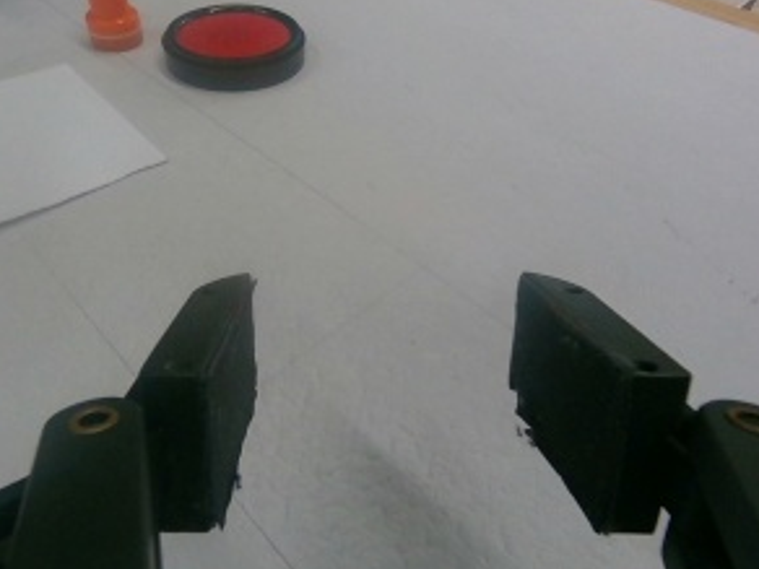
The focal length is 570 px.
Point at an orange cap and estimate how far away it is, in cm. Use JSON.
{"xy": [110, 16], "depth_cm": 27.5}
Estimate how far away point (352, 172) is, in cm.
22.1
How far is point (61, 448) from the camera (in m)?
0.062
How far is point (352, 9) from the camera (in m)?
0.330
